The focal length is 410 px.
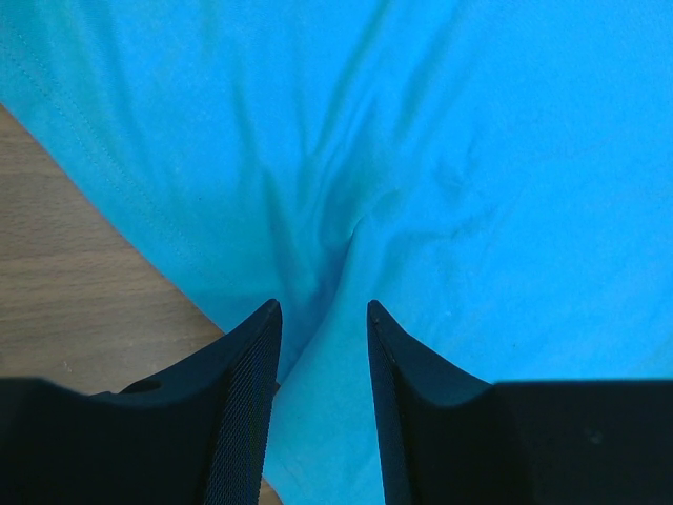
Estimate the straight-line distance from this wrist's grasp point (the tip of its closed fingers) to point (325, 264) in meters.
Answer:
0.047

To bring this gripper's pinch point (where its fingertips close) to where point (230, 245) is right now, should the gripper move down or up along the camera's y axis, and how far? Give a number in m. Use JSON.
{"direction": "up", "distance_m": 0.024}

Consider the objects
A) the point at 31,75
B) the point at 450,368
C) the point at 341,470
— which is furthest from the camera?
the point at 341,470

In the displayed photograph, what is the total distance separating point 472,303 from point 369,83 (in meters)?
0.121

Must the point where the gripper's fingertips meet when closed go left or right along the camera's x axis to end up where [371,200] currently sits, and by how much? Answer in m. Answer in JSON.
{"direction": "right", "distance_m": 0.022}

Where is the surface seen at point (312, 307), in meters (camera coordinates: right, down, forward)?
(-0.012, 0.024, 0.194)

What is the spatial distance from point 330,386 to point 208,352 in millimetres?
108

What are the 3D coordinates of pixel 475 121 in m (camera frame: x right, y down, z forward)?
(0.067, -0.067, 0.202)

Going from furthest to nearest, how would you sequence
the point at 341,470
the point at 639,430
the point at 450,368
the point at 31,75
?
the point at 341,470 > the point at 31,75 > the point at 450,368 > the point at 639,430

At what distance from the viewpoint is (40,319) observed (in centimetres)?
17.0

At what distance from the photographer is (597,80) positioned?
214 mm

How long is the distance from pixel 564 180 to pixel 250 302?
0.175 m

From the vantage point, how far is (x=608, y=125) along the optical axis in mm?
220

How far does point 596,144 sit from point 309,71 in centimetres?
15.8

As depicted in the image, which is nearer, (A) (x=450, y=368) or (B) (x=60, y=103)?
(A) (x=450, y=368)

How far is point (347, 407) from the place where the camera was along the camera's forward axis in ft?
0.647

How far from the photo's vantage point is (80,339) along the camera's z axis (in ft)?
0.574

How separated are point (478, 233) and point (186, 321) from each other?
0.487 ft

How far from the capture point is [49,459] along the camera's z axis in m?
0.037

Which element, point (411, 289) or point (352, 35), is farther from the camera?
point (411, 289)

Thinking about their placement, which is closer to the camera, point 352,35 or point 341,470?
point 352,35

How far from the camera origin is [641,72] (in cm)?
22.0

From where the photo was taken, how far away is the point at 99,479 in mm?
44

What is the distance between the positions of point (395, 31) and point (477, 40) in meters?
0.042

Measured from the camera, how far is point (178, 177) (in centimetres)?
17.4

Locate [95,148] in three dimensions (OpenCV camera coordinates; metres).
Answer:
(-0.099, -0.044, 0.165)

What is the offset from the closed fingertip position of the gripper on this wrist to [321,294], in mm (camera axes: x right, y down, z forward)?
(-2, -2, 45)
